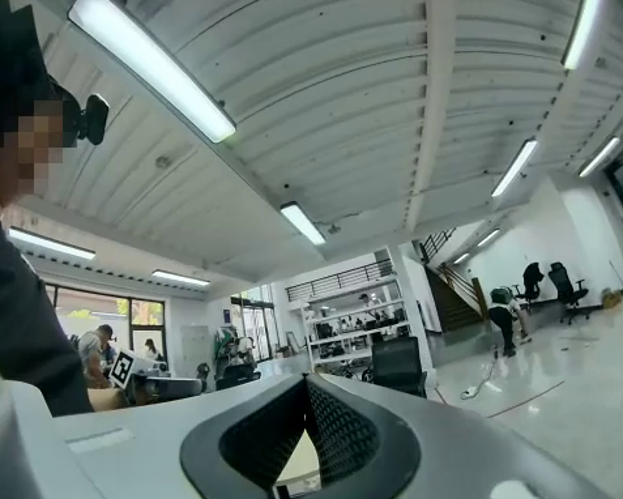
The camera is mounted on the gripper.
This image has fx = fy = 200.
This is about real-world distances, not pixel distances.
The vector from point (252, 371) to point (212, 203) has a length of 205 centimetres.
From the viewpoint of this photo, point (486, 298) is 438 centimetres away.
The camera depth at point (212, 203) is 227 centimetres.
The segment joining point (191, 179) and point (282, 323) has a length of 442 centimetres.
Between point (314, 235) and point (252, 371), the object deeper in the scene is point (314, 235).
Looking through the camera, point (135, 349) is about 311 centimetres away.
